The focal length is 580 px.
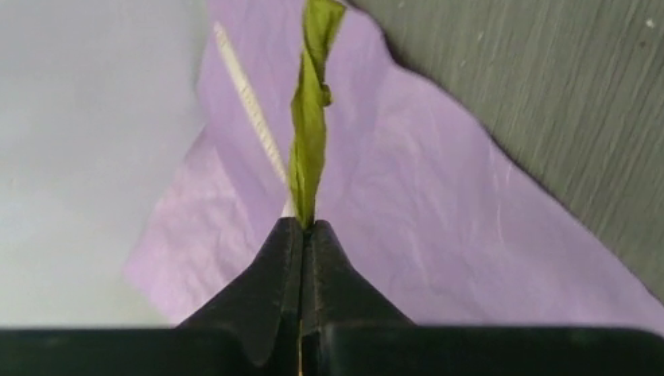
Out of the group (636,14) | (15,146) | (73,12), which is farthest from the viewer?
(15,146)

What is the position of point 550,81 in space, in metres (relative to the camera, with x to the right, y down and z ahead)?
(0.105, -0.051, 0.280)

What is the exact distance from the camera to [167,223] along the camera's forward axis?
2.382 feet

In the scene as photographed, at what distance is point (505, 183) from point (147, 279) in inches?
21.51

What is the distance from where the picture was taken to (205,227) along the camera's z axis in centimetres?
72.1

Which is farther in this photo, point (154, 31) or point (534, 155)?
point (154, 31)

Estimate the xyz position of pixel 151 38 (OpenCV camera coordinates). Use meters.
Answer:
(-0.187, -0.155, 0.589)

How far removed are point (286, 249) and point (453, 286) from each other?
30.3 cm

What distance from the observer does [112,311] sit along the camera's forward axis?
78.9 centimetres

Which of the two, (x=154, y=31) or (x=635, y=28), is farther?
(x=154, y=31)

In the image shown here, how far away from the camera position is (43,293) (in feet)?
2.301

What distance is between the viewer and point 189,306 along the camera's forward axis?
0.725 meters

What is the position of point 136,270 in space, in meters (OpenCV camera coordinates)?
(-0.253, 0.106, 0.749)

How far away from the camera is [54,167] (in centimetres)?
61.4

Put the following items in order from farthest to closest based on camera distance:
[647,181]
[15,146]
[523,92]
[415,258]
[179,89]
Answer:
[179,89] > [15,146] > [415,258] > [523,92] > [647,181]

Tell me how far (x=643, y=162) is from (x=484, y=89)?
0.092 meters

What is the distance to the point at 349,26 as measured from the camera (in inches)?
15.62

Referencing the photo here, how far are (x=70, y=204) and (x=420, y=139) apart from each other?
451 mm

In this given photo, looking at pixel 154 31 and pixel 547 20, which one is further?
pixel 154 31

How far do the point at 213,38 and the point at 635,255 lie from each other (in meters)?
0.458

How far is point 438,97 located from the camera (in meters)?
0.349

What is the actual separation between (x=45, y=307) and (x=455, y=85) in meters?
0.609

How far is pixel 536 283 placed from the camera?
335mm
